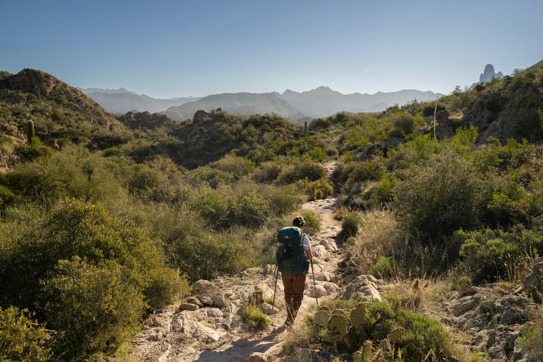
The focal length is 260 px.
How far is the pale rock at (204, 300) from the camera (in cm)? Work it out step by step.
Edges: (196, 297), (213, 300)
True size ≈ 31.4 cm
Size in pixels = √((213 − 196)² + (300 − 297)²) = 17 px
Distance = focal length × true size / size in pixels = 260 × 31.4 / 17 = 480.2 cm
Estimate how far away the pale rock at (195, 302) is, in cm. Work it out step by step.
Edges: (186, 300), (204, 306)
True size ≈ 33.6 cm
Size in pixels = √((204 − 186)² + (306 − 300)²) = 19 px
Distance = focal length × true size / size in pixels = 260 × 33.6 / 19 = 459.8 cm
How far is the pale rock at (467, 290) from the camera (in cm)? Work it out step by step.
Edges: (458, 294), (476, 290)
True size ≈ 26.0 cm
Size in pixels = √((476 − 458)² + (294 − 290)²) = 18 px
Distance = focal length × true size / size in pixels = 260 × 26.0 / 18 = 375.6 cm
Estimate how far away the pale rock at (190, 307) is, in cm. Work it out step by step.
Edges: (179, 307), (199, 307)
True size ≈ 34.4 cm
Size in pixels = 199 − 179 = 20 px
Distance = focal length × true size / size in pixels = 260 × 34.4 / 20 = 447.2 cm
